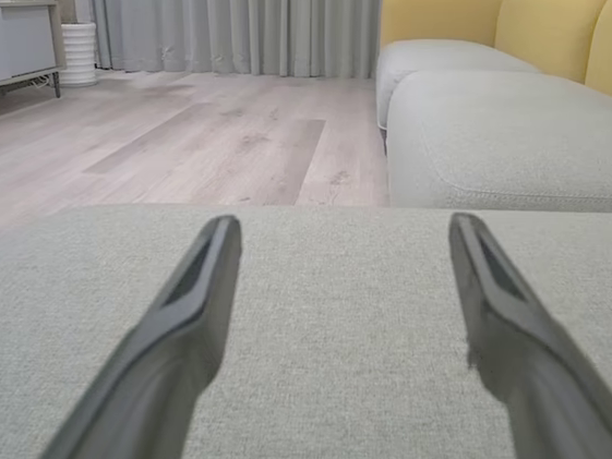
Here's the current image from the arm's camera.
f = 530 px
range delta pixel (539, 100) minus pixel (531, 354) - 1.00 meters
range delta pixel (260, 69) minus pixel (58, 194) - 2.24 meters
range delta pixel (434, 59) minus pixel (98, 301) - 1.52 meters
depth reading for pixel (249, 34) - 3.74 meters
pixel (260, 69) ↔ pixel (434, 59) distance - 2.17 meters
